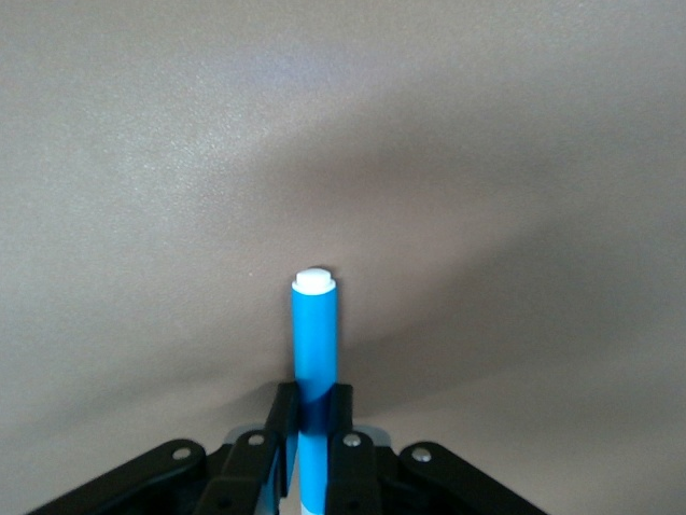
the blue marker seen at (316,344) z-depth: 0.149 m
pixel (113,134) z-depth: 0.143 m
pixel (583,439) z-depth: 0.171 m
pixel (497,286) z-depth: 0.156 m
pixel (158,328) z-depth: 0.159 m
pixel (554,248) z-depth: 0.152 m
